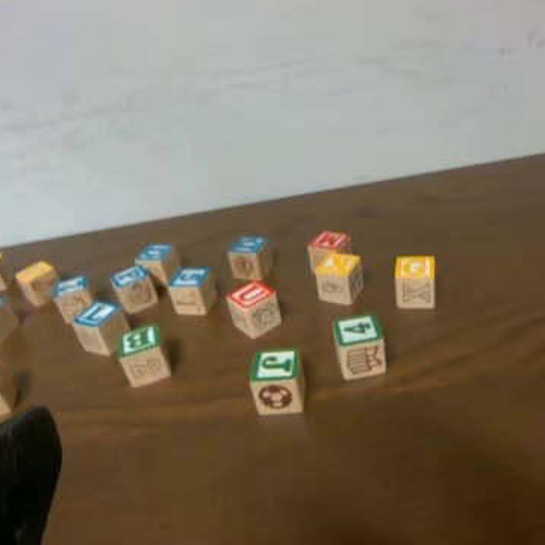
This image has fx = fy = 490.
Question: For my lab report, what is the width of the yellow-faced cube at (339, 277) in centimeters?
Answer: Roughly 3.8 centimetres

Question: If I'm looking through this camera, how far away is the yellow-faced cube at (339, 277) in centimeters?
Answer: Roughly 39.7 centimetres

